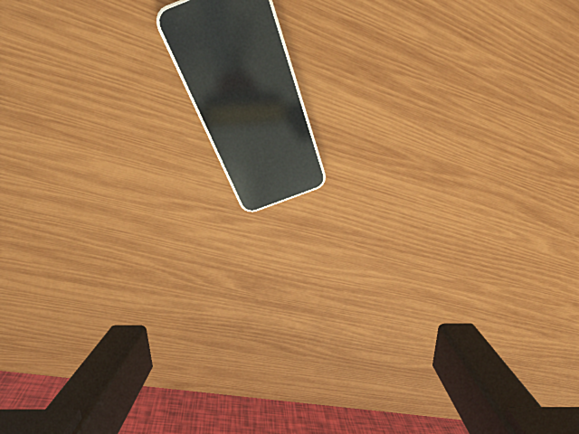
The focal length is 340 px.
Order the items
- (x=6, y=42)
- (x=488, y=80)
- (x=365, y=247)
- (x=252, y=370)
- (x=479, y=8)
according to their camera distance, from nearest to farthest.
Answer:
(x=6, y=42)
(x=479, y=8)
(x=488, y=80)
(x=365, y=247)
(x=252, y=370)

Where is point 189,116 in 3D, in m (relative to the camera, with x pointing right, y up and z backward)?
(-0.072, 0.073, -0.244)

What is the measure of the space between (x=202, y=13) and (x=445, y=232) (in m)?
0.272

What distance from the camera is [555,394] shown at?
0.481 meters

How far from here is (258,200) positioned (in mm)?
273

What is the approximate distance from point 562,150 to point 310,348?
307 mm

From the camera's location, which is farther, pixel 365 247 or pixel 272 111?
pixel 365 247

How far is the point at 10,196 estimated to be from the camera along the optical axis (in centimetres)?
25.5

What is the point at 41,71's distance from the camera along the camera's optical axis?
0.220 m

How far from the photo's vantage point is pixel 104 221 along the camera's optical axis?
0.273 m

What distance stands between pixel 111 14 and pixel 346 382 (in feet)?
1.382

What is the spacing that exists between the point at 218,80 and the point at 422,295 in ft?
0.943

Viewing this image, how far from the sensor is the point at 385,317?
366mm

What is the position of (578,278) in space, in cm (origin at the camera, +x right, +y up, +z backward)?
(32.1, -6.8, -37.5)

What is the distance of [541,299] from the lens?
384 mm

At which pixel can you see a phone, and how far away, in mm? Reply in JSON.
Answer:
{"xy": [244, 96], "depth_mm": 235}

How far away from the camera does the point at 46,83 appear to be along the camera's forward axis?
0.223 m

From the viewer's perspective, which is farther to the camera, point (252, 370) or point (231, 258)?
point (252, 370)
